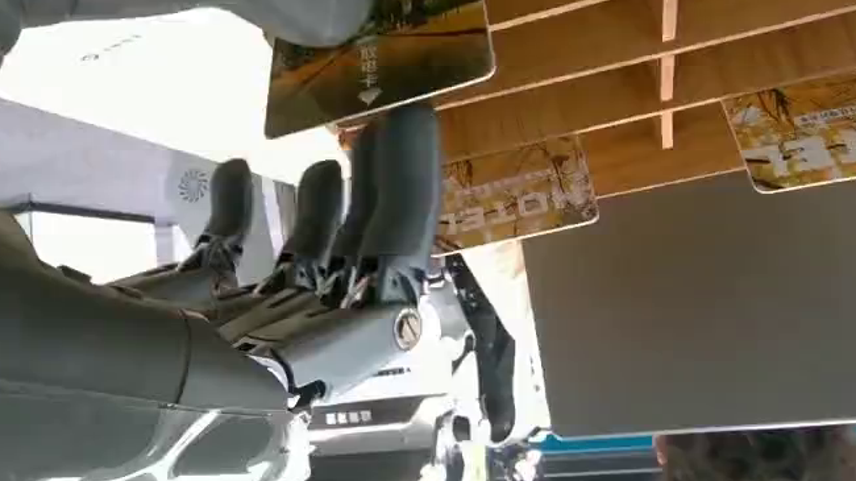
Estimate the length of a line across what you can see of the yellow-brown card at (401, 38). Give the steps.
Real span ≈ 5.5 cm
Edge pixels: (270, 76), (486, 14)
Span in pixels = √((486 − 270)² + (76 − 14)²) = 225 px
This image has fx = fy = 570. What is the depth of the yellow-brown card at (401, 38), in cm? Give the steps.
Distance = focal length × real span ÷ span in pixels = 570 × 5.5 ÷ 225 = 13.9 cm
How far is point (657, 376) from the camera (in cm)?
26.5
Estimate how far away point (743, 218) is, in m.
0.276
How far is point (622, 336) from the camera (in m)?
0.276
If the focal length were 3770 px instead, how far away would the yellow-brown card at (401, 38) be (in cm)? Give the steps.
Distance = focal length × real span ÷ span in pixels = 3770 × 5.5 ÷ 225 = 92.2 cm
